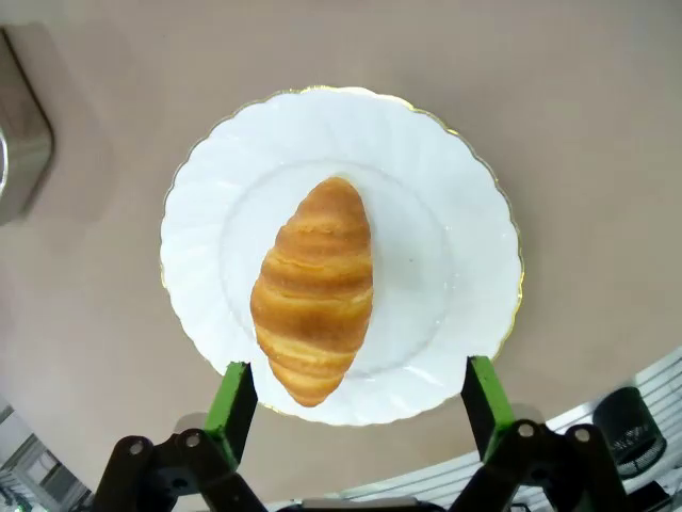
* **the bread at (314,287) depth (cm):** 19.2
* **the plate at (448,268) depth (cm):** 21.1
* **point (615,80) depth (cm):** 15.8
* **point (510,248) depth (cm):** 19.4
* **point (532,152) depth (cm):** 18.5
